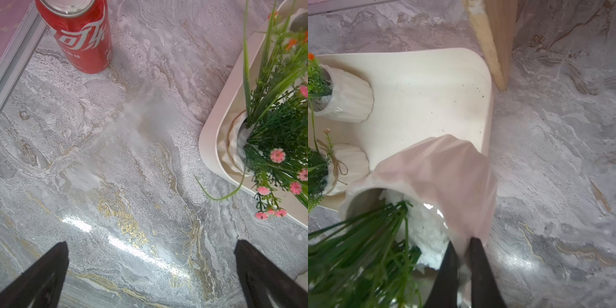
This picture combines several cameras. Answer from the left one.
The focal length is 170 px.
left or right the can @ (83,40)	left
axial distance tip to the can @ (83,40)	14 cm
